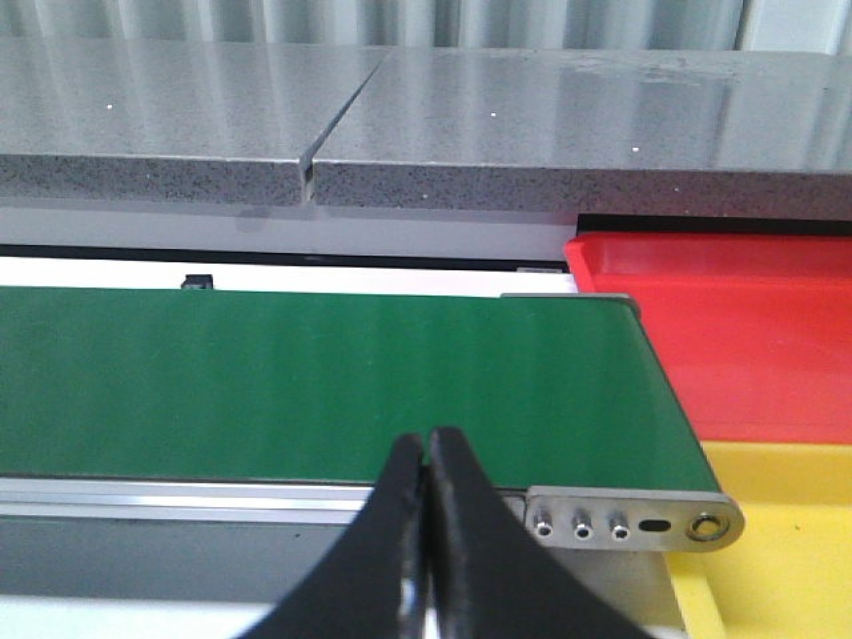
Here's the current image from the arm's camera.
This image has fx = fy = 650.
Prompt: can u tell if the yellow tray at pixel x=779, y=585 is left or right of gripper
Response: Right

Prompt: sideways move needed to align with the green conveyor belt?
Response: 0.116 meters to the left

Prompt: If the gripper moves 0.2 meters in the direction it points, is it still short of the yellow tray, or not? Yes or no?
Response: No

